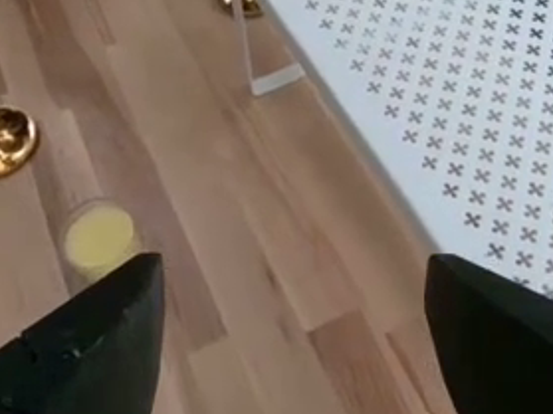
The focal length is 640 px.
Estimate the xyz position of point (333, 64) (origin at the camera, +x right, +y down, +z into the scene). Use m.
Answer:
(0.028, -0.071, 0.317)

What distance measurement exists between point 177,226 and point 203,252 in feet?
0.093

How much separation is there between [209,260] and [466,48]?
219 mm

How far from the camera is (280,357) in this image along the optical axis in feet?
1.334

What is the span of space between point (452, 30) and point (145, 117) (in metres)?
0.263

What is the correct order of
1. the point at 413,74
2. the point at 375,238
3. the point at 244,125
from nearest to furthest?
the point at 413,74 → the point at 375,238 → the point at 244,125

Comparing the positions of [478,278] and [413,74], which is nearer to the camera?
[478,278]

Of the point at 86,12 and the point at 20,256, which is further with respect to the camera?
the point at 86,12

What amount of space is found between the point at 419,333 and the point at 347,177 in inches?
4.78

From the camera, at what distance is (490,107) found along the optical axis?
300 mm

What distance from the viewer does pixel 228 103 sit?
0.504 m

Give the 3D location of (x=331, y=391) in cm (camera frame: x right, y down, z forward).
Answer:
(3.3, 11.1, 39.5)

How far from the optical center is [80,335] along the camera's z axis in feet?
0.242

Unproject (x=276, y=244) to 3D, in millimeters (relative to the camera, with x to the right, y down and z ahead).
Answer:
(0, 25, 444)

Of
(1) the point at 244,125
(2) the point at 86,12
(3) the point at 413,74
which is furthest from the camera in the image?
(2) the point at 86,12

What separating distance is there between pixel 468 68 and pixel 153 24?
12.86 inches

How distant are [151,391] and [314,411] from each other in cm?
31.2

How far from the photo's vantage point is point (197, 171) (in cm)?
47.6

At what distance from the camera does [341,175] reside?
468 mm

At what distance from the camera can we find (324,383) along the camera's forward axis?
398 mm

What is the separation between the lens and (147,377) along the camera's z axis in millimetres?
94

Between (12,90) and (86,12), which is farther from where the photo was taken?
(86,12)

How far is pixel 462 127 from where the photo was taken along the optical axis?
0.296m
